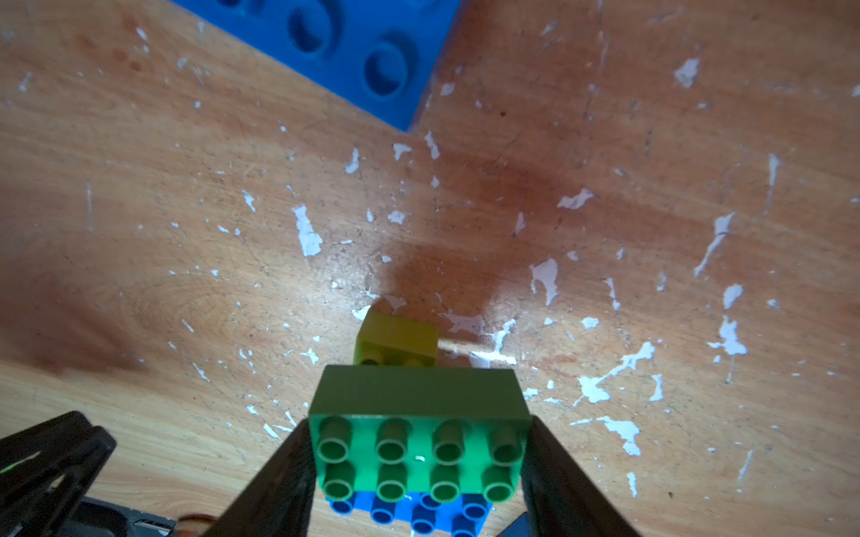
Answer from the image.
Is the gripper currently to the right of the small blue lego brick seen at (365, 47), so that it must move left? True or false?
true
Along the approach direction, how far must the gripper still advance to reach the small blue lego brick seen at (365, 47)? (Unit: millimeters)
10 millimeters
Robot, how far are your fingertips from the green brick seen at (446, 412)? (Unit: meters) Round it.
0.02 meters
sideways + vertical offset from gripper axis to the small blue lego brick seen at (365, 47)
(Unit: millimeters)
left 12 millimeters, up 97 millimeters
